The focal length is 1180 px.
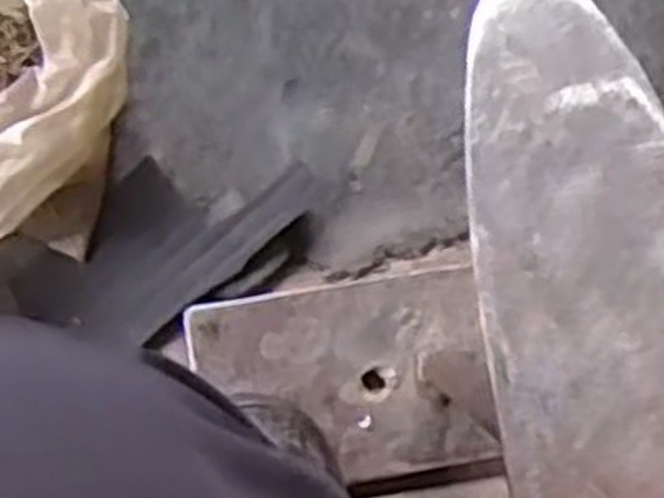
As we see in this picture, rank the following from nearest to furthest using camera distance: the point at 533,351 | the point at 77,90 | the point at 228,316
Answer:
the point at 533,351
the point at 77,90
the point at 228,316

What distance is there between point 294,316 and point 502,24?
1.088ft

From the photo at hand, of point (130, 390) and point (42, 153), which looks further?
point (42, 153)

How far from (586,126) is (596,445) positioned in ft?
0.22

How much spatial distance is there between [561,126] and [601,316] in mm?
41

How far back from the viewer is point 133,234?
1.902ft

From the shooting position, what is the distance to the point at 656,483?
24.0cm

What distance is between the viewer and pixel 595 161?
0.25 m

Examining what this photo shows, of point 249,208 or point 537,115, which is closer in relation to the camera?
point 537,115

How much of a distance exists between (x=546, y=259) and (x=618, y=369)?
1.04 inches

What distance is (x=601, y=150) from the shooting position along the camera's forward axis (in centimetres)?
25.3

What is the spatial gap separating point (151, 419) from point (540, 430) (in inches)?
3.27

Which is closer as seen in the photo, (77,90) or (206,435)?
(206,435)

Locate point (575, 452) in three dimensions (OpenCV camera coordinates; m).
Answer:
(0.049, 0.041, 0.241)

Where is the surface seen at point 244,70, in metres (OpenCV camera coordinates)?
(-0.043, -0.089, 0.585)

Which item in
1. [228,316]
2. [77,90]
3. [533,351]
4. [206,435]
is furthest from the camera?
[228,316]

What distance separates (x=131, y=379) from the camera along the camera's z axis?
8.19 inches

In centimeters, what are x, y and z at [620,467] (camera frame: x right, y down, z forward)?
(5.8, 4.4, 24.1)

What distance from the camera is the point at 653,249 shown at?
0.25 m

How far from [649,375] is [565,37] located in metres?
0.07

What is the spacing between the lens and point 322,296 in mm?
580

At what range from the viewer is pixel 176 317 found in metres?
0.58

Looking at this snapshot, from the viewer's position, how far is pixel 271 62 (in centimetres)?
58.6
